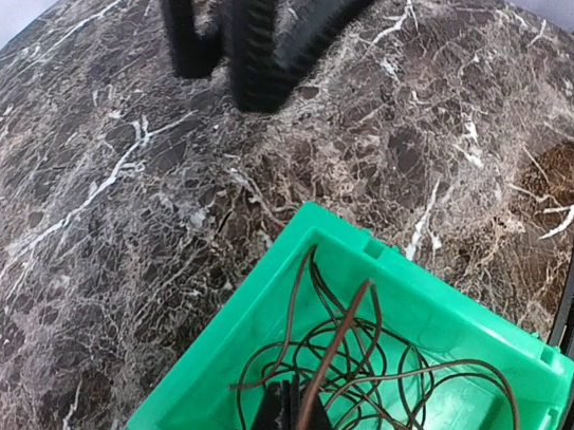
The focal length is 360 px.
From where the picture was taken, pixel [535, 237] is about 8.4 in away.
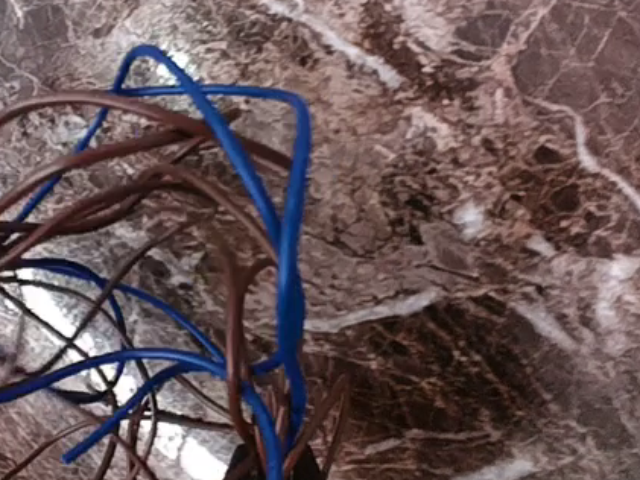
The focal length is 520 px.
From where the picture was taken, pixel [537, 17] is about 5.0 in away.
